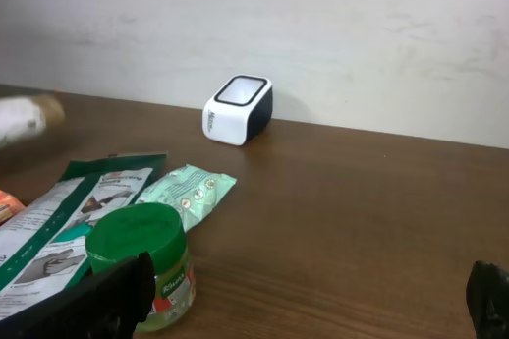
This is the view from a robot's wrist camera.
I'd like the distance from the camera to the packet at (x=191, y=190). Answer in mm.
It's 352 mm away.

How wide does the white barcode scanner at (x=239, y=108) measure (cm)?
11.7 cm or so.

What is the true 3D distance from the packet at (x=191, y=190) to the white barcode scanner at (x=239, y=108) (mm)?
Best guess: 211 mm.

